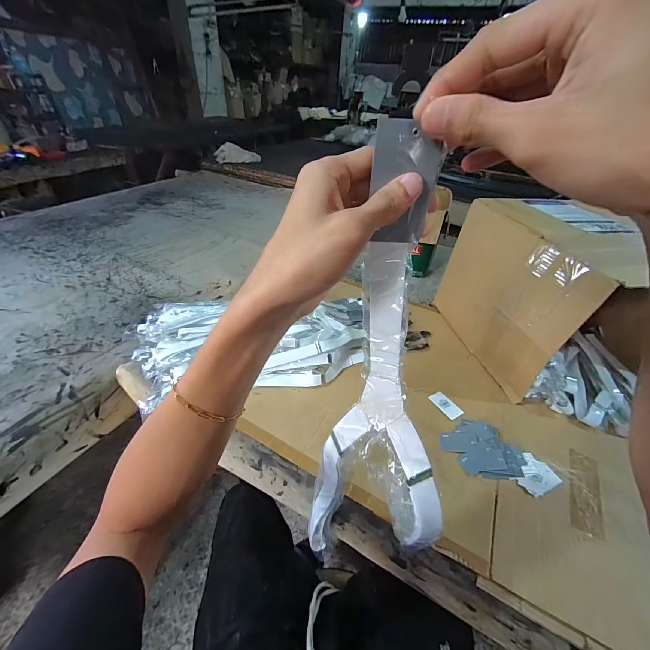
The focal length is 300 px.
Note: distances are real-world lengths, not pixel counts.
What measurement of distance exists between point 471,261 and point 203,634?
91.9 cm

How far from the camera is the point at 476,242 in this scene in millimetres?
766

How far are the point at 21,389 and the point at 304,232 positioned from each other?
80.9 cm

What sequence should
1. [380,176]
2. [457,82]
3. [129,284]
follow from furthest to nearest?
1. [129,284]
2. [380,176]
3. [457,82]

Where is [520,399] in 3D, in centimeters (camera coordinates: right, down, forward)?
(44.6, 16.9, 68.0)

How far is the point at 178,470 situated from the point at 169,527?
0.067 metres

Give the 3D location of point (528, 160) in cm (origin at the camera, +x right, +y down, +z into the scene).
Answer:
(8.7, -7.0, 12.8)

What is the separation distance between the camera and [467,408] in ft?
2.282

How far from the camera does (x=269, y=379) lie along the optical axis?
67.3 centimetres

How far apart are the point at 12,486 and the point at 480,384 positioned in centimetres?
98.3

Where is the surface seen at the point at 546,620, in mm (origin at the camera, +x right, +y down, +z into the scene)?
(306, 408, 412)

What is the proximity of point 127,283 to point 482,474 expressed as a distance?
1.114m

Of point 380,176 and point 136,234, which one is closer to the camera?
point 380,176

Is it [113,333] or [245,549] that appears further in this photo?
[113,333]

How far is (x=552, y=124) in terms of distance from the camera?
0.118 meters

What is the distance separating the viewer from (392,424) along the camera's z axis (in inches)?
11.00

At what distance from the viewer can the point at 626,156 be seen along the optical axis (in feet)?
0.357

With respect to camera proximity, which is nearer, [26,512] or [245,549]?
[245,549]

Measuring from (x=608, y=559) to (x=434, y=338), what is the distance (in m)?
0.521

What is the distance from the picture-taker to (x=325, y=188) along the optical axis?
0.555 feet

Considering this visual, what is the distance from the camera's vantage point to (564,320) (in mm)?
562

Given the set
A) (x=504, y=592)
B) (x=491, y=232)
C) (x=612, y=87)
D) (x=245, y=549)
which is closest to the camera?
(x=612, y=87)

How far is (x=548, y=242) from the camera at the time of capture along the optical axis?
58.8cm
